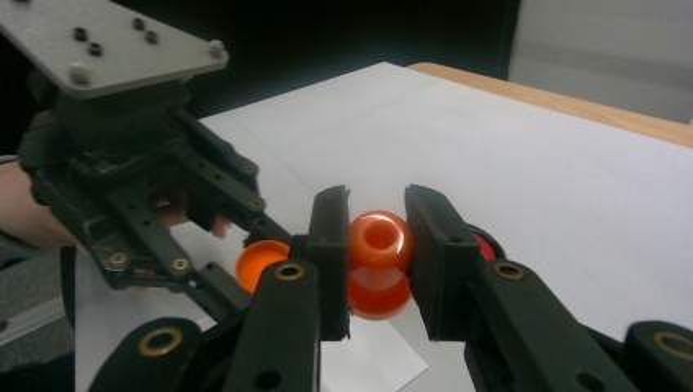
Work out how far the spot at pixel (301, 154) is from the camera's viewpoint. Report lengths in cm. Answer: 39.4 centimetres.
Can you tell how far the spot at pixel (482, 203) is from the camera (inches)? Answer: 11.5 inches.
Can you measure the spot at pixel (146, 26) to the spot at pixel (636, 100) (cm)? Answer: 174.8 centimetres.
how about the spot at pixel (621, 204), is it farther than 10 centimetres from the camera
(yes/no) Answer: Yes.
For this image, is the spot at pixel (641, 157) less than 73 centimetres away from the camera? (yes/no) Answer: Yes.
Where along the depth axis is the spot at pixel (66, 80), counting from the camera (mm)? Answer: 112 millimetres.
